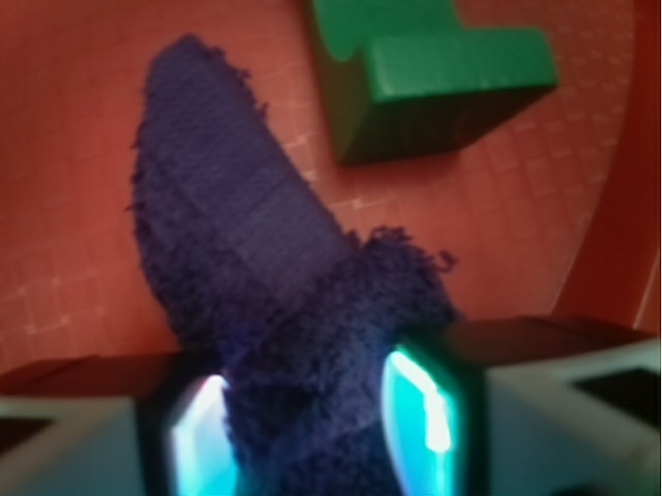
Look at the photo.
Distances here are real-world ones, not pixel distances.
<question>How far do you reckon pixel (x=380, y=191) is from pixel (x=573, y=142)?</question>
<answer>5.4cm</answer>
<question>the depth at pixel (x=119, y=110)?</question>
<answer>7.3cm</answer>
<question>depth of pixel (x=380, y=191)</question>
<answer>7.6cm</answer>
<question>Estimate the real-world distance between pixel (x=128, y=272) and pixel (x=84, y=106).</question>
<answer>3.9cm</answer>
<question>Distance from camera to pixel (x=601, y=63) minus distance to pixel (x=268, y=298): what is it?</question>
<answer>2.1cm</answer>
